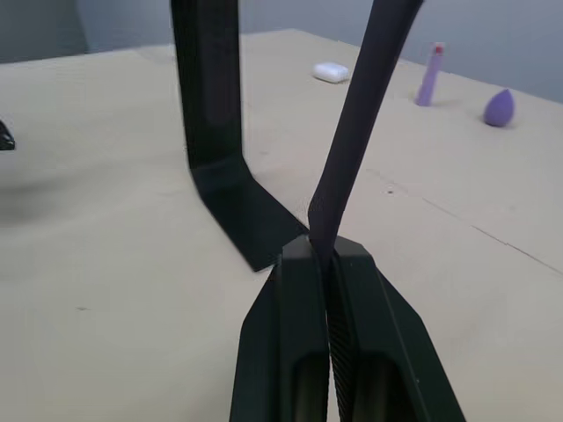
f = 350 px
Q: What distance is the surface at (x=276, y=175) from the camera at?
A) 32.0 centimetres B) 9.0 centimetres C) 16.9 centimetres
A: A)
Q: Given 73 centimetres, is the surface at (x=171, y=184) nearer the camera than that?
A) No B) Yes
A: B)
Q: which of the surface at (x=469, y=285) and the surface at (x=344, y=120) does the camera see from farther away
A) the surface at (x=344, y=120) B) the surface at (x=469, y=285)
A: B)
Q: Range to the surface at (x=191, y=251)?
A) 44.3 centimetres B) 24.0 centimetres
A: B)
Q: Could you work out the distance between the surface at (x=242, y=239) and the surface at (x=276, y=175)?
A) 6.6 centimetres B) 9.4 centimetres
A: B)
